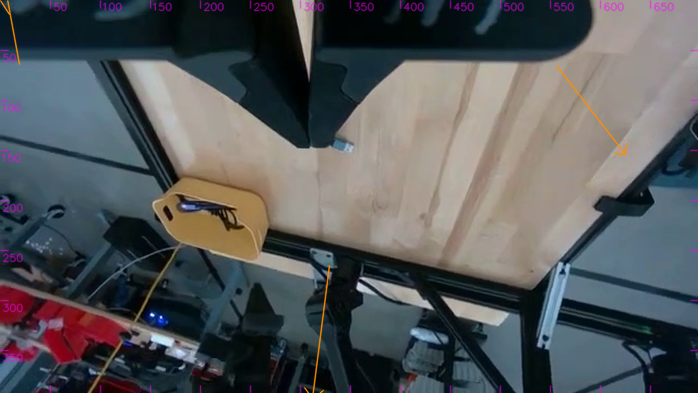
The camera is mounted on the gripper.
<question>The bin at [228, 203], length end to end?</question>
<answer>Lengthwise, the bin at [228, 203] comes in at around 21.2 cm.</answer>
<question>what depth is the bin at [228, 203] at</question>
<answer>Along the camera's viewing axis, the bin at [228, 203] is 63.6 cm out.</answer>
